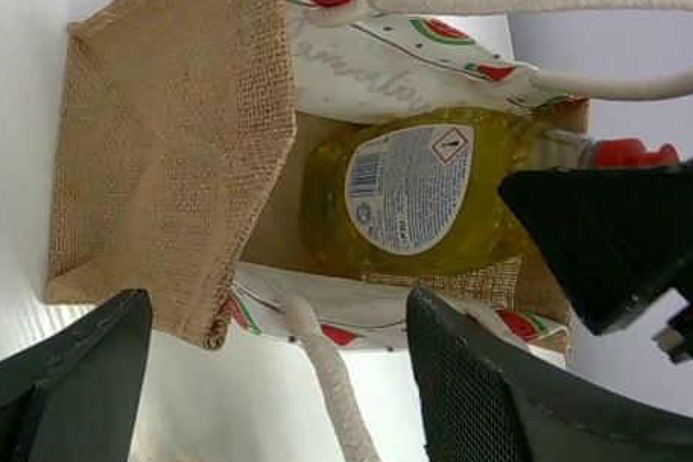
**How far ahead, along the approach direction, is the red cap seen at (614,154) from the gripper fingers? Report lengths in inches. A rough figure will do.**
About 4 in along the axis.

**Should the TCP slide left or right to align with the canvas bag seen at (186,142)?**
It's left for the canvas bag seen at (186,142).

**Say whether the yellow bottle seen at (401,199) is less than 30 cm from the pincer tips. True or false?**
True.

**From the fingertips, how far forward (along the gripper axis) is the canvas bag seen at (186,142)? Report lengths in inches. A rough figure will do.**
The canvas bag seen at (186,142) is 3 in ahead.

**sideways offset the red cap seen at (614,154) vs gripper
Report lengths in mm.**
That's 140 mm to the right.

